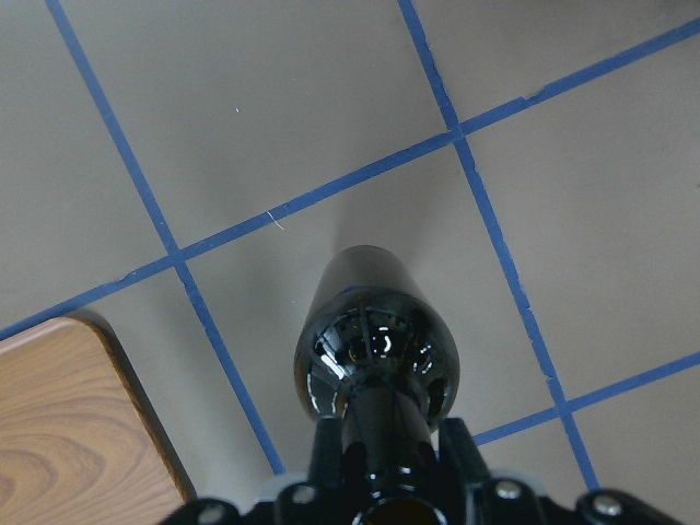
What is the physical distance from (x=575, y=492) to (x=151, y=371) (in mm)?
374

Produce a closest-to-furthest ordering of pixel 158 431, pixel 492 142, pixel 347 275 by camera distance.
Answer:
1. pixel 347 275
2. pixel 492 142
3. pixel 158 431

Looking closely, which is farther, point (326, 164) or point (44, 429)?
point (44, 429)

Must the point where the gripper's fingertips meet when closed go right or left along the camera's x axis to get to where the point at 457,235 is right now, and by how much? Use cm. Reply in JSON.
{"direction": "right", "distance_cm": 6.8}

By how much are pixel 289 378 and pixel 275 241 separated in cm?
11.7

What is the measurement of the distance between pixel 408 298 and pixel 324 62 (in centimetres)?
22.4

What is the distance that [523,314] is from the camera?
404 mm

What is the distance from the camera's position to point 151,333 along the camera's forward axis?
0.42 metres

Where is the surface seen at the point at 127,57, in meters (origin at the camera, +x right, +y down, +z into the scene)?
(-0.176, -0.155, 0.387)

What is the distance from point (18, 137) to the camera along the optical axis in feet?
1.32

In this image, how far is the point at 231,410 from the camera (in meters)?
0.43

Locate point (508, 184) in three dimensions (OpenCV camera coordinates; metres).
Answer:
(0.116, -0.058, 0.388)

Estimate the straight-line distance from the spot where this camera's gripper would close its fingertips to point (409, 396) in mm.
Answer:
32

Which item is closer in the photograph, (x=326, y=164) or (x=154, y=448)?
(x=326, y=164)

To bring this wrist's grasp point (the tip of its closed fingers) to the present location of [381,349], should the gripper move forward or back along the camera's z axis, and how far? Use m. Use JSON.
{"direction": "forward", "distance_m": 0.053}

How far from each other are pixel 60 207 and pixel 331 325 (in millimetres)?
300

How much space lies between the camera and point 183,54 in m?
0.38

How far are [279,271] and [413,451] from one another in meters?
0.28

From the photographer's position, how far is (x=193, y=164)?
39.8 cm

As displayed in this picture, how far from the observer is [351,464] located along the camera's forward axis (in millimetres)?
146

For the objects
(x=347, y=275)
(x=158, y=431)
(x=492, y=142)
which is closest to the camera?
(x=347, y=275)

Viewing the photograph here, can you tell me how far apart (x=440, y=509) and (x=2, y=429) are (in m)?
0.47

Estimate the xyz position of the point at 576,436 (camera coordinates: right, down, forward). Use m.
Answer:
(0.183, 0.148, 0.419)

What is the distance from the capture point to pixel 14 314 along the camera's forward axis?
42.6 cm

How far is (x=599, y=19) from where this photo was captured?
0.36 metres

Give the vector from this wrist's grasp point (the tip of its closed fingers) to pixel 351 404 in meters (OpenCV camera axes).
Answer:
(-0.013, -0.007, 0.027)

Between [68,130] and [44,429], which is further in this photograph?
[44,429]
